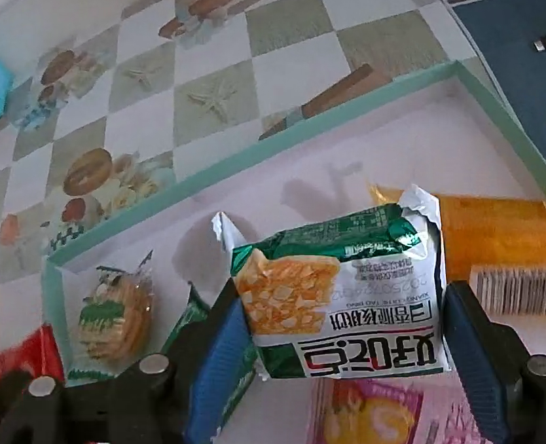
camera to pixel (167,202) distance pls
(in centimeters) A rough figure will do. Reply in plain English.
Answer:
Pixel (167,202) appears at a camera distance of 24 centimetres.
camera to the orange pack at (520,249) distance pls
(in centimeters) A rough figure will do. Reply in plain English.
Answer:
The orange pack at (520,249) appears at a camera distance of 14 centimetres.
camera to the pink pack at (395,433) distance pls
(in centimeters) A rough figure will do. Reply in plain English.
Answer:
The pink pack at (395,433) appears at a camera distance of 14 centimetres.
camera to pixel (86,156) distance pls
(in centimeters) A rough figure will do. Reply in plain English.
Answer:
Pixel (86,156) appears at a camera distance of 31 centimetres.
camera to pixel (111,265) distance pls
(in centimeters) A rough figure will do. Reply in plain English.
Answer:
Pixel (111,265) appears at a camera distance of 26 centimetres.
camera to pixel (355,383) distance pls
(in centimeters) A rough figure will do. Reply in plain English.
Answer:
Pixel (355,383) appears at a camera distance of 16 centimetres.
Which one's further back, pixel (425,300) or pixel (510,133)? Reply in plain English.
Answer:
Checking pixel (425,300) against pixel (510,133), the farther from the camera turns out to be pixel (510,133).
